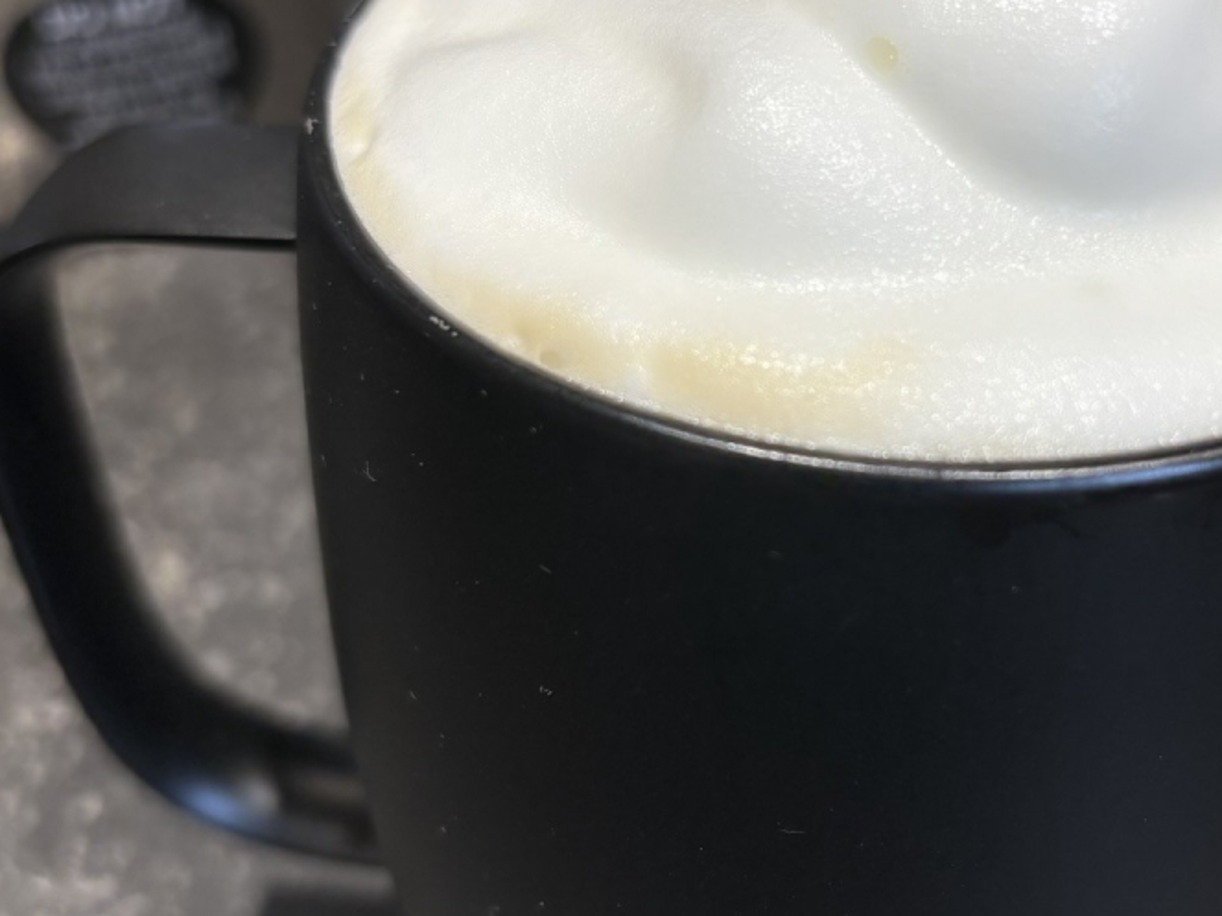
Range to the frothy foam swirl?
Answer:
Around 7.7 inches.
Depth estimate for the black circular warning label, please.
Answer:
Around 14.9 inches.
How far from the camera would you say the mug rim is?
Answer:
Around 7.3 inches.
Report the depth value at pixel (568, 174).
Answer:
Around 7.8 inches.
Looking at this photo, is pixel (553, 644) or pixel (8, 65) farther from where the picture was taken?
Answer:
Pixel (8, 65).
